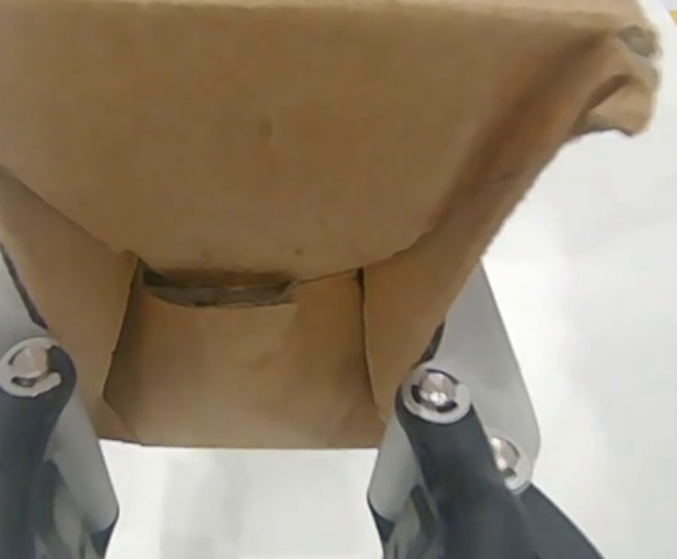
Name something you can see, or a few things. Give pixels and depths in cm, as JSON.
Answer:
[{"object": "carton", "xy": [251, 60], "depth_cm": 5.7}]

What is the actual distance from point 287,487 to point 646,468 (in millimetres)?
140

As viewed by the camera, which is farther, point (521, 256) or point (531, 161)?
point (521, 256)

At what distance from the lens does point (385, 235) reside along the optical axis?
8.0 centimetres

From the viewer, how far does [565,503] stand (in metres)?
0.252

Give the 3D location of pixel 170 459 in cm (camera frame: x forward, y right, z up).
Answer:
(24.5, -6.6, -7.1)

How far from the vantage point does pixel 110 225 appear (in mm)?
75

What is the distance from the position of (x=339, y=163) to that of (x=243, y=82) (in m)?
0.015

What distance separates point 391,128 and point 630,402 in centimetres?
25.3

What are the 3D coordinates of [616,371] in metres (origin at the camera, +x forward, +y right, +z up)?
(0.289, 0.119, -0.039)

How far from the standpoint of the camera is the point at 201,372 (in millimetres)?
108

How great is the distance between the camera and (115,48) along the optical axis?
55 mm

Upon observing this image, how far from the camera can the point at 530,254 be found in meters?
0.324

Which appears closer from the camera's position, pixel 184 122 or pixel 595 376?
pixel 184 122

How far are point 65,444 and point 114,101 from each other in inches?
1.91

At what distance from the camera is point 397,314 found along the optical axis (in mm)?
94

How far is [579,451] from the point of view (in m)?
0.265

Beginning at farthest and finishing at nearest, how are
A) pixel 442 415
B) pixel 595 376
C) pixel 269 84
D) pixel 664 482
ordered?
pixel 595 376 > pixel 664 482 > pixel 442 415 > pixel 269 84
